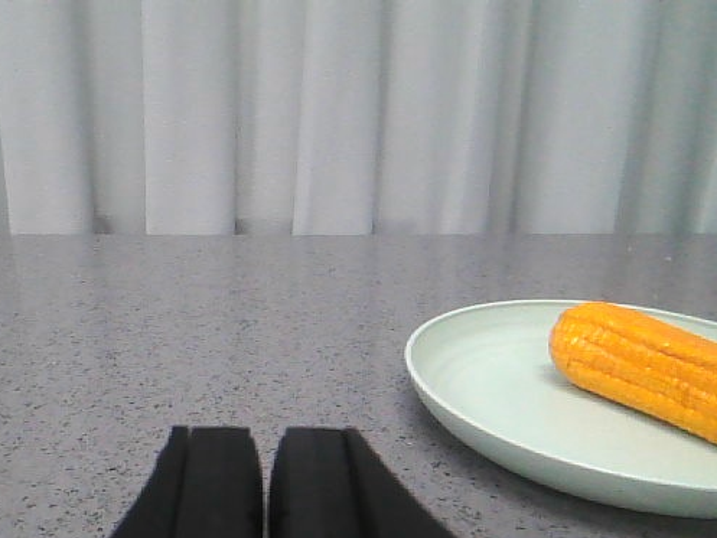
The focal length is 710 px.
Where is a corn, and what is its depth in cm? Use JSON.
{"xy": [621, 354], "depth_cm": 34.2}
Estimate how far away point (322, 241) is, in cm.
67.9
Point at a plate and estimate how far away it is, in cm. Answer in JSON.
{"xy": [486, 378], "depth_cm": 36.8}
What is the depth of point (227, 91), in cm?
67.4
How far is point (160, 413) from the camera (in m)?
0.34
